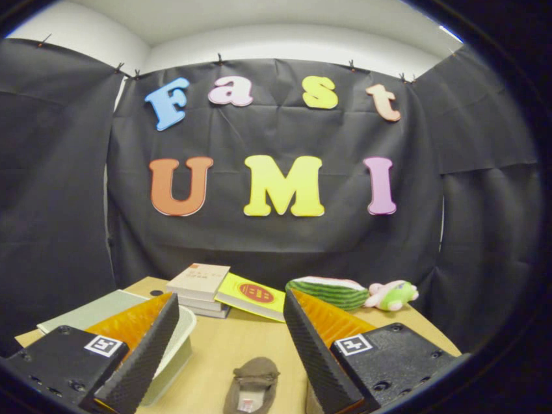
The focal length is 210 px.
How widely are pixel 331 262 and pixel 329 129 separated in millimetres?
704

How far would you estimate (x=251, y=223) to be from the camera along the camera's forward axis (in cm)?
89.5

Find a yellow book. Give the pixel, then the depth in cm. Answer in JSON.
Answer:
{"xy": [254, 295], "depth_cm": 62.5}

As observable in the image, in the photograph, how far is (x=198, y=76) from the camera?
2.929 ft

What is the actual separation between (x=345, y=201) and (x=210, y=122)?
75.2 centimetres

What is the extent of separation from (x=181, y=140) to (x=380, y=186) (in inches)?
39.06

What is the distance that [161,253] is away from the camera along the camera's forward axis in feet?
2.84

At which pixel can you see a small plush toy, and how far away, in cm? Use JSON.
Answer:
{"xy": [392, 294], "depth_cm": 60.0}

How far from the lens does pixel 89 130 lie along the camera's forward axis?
2.114 ft

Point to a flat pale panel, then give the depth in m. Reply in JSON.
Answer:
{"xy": [94, 309], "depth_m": 0.281}

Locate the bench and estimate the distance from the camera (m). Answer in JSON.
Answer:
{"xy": [224, 355], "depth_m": 0.387}

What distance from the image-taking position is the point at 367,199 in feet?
3.00

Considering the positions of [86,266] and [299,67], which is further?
[299,67]

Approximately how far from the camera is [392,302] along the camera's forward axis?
577 mm

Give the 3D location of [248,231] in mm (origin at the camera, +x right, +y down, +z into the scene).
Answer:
(-118, 122, 892)

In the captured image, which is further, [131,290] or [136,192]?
[136,192]

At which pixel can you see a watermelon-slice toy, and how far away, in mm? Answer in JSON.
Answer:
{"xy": [328, 292], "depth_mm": 618}

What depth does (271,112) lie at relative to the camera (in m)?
0.91

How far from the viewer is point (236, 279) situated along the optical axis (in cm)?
69.0

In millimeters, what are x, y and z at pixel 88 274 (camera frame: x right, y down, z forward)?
(-899, 401, 669)

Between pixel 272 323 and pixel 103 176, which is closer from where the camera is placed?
pixel 272 323

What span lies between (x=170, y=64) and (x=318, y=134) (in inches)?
43.03
